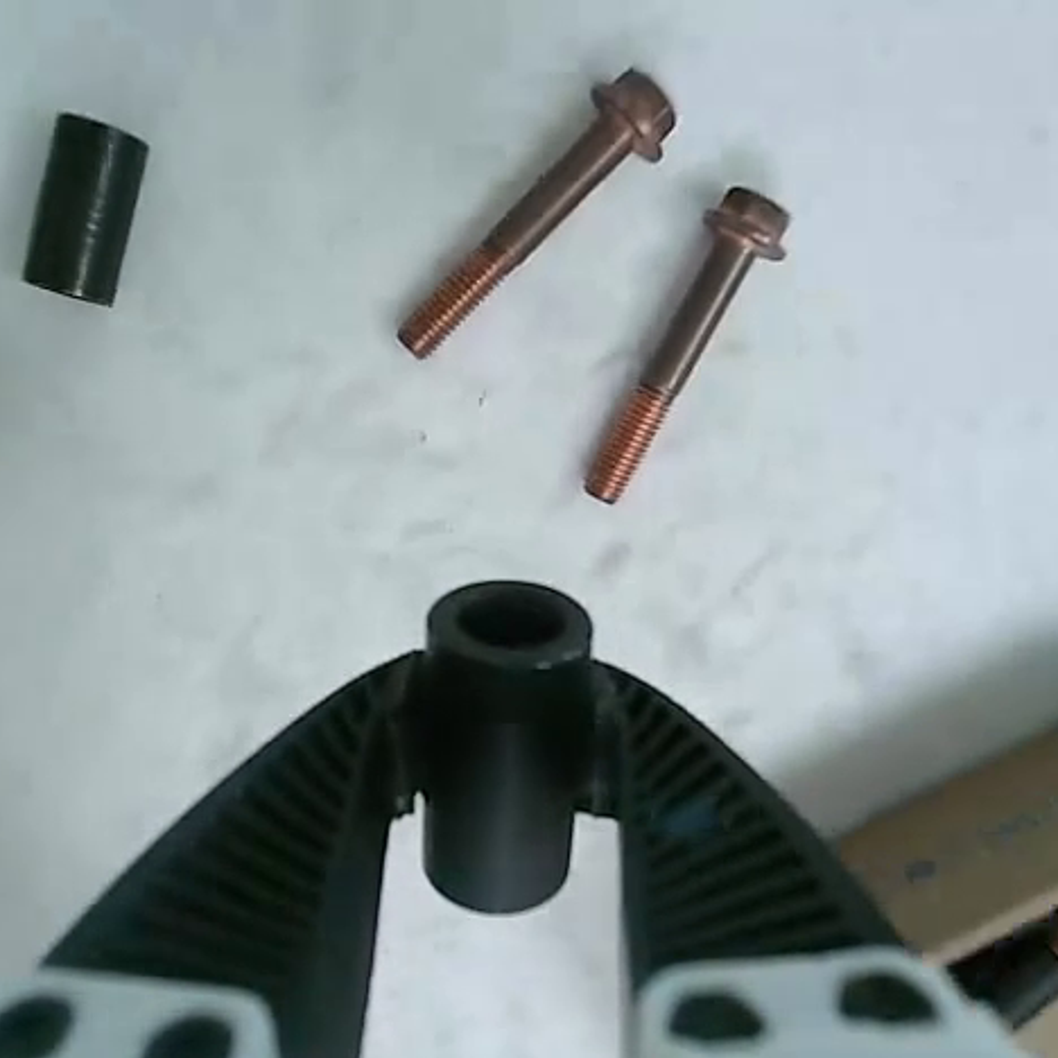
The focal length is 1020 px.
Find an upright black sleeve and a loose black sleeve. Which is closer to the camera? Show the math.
Upright black sleeve: at (507, 758), depth ≈ 11.9 cm
Loose black sleeve: at (82, 206), depth ≈ 19.6 cm
Compare the depths: 11.9 < 19.6
Closer to the camera: upright black sleeve
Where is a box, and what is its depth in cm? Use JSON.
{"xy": [1050, 860], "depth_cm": 24.0}
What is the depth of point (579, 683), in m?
0.120
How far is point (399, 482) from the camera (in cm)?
23.3
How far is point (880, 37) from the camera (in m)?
0.227
